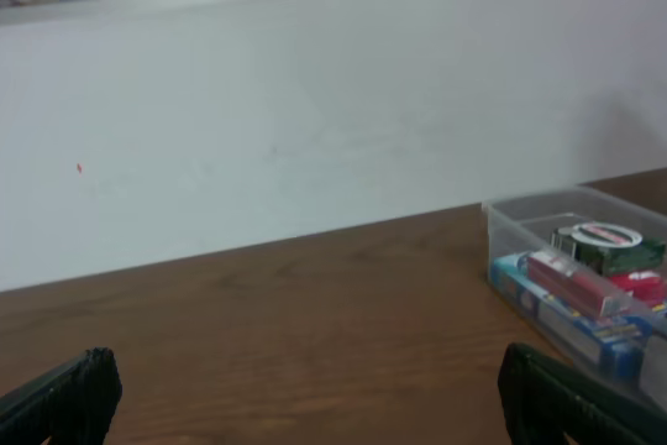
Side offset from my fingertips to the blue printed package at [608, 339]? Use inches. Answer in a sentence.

Taken left-right from the claw, the blue printed package at [608, 339] is located 10.1in right.

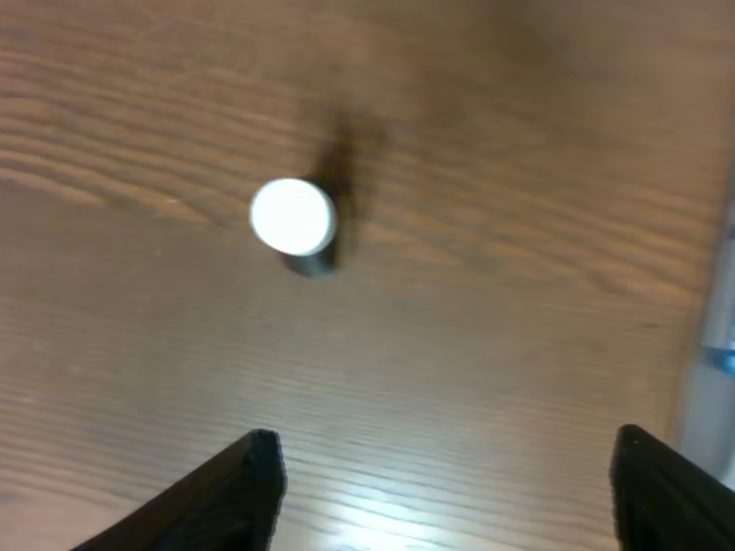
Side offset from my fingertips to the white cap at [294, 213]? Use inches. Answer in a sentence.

Taken left-right from the claw, the white cap at [294, 213] is located 2.1in left.

